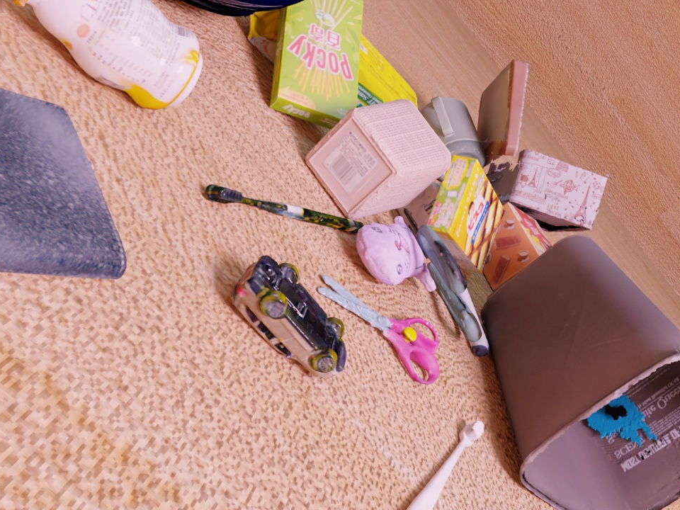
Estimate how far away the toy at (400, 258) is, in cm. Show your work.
Opposite edges: (394, 217), (432, 291)
True size parallel to the image plane ≈ 7.7 cm
Size in pixels = sqrt((432 - 394)^2 + (291 - 217)^2) = 83 px
Focal length ≈ 650 px
Depth = focal length * true size / size in pixels = 650 * 7.7 / 83 = 60.3 cm
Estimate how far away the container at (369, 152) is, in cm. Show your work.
Opposite edges: (330, 196), (427, 121)
True size parallel to the image plane ≈ 12.1 cm
Size in pixels = sqrt((427 - 330)^2 + (196 - 121)^2) = 123 px
Depth = focal length * true size / size in pixels = 650 * 12.1 / 123 = 63.9 cm
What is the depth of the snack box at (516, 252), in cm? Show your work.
Opposite edges: (483, 274), (541, 228)
True size parallel to the image plane ≈ 10.0 cm
Size in pixels = sqrt((541 - 483)^2 + (274 - 228)^2) = 74 px
Depth = focal length * true size / size in pixels = 650 * 10.0 / 74 = 87.8 cm
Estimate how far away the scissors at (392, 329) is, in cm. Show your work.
Opposite edges: (322, 274), (436, 379)
True size parallel to the image plane ≈ 12.5 cm
Size in pixels = sqrt((436 - 322)^2 + (379 - 274)^2) = 155 px
Depth = focal length * true size / size in pixels = 650 * 12.5 / 155 = 52.4 cm
